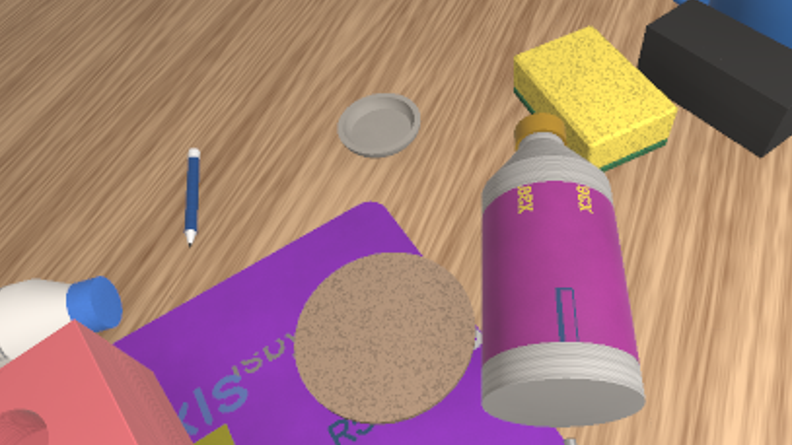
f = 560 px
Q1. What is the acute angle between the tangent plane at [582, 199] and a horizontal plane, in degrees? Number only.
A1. 26

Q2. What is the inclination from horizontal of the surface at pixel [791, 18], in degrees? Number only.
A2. 86

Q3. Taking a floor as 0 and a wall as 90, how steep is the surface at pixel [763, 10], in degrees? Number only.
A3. 86

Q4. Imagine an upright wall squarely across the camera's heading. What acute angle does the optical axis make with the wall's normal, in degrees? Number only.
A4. 53

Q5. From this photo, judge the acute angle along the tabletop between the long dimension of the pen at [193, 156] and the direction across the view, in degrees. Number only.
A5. 80

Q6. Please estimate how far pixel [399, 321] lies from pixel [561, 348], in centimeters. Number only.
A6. 11

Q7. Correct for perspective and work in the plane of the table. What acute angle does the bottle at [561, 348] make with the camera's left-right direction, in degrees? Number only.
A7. 85

